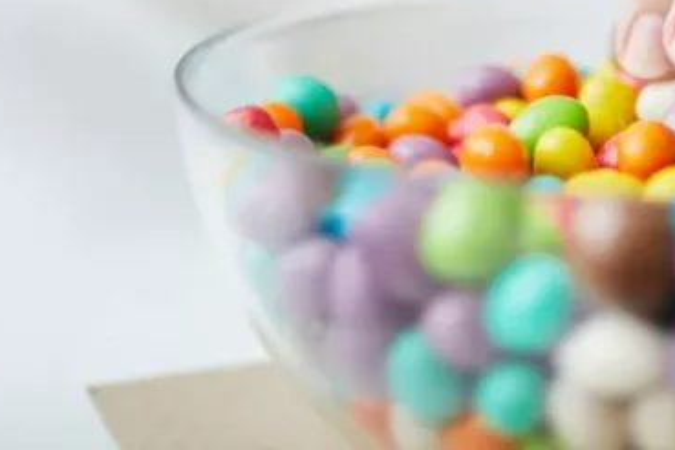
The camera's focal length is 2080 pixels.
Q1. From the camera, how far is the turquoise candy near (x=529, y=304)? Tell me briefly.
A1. Approximately 27.0 cm.

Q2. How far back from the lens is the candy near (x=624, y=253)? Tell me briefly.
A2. It's about 26.4 cm away.

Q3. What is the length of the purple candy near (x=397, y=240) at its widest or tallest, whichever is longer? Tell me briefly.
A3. Approximately 1.6 cm.

